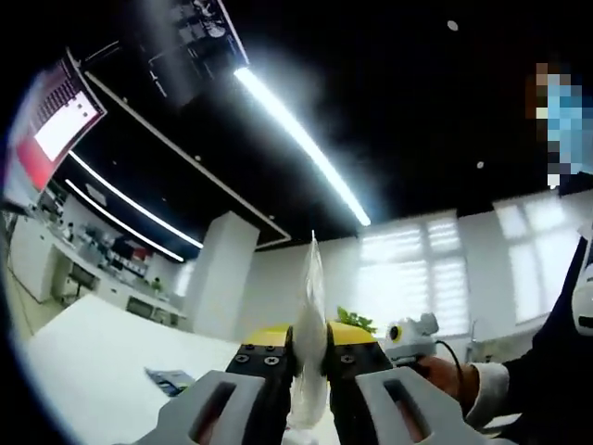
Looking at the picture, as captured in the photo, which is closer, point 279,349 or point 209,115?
point 279,349

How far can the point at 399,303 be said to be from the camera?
2272 mm

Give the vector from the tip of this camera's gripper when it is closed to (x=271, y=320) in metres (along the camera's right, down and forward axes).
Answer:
(-0.616, 1.474, 3.113)

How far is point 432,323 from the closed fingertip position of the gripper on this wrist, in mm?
230

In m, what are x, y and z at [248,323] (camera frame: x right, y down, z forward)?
(-1.120, 1.736, 3.478)

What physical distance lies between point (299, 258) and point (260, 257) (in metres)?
1.118

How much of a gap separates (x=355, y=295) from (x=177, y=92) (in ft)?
11.895

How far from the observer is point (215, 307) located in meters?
2.558

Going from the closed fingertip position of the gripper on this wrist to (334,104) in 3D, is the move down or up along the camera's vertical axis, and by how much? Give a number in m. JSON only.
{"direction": "up", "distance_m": 1.384}

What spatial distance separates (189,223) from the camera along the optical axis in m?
3.899

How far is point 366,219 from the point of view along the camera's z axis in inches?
106.58

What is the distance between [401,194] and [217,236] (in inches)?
115.90

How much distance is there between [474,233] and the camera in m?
2.010

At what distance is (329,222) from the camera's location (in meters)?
3.305

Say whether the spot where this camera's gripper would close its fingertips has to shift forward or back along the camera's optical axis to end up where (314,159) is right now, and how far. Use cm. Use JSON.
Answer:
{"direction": "forward", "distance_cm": 178.7}

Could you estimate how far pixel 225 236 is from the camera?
297.9 cm

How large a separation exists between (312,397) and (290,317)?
10.689 ft

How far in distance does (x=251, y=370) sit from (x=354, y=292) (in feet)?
9.402

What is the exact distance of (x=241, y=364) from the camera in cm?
6.7

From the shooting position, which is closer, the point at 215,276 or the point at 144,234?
the point at 215,276

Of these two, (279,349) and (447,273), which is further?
(447,273)

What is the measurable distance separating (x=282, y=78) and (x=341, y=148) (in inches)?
42.36

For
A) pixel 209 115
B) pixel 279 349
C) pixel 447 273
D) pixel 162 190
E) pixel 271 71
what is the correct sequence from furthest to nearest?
pixel 162 190
pixel 447 273
pixel 209 115
pixel 271 71
pixel 279 349

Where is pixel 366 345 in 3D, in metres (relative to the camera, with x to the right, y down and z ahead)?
(0.028, 0.052, 0.078)

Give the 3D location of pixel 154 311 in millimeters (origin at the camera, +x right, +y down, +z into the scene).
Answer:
(-2618, 1318, 2456)

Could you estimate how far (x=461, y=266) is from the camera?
196.4 cm

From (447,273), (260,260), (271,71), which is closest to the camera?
(271,71)
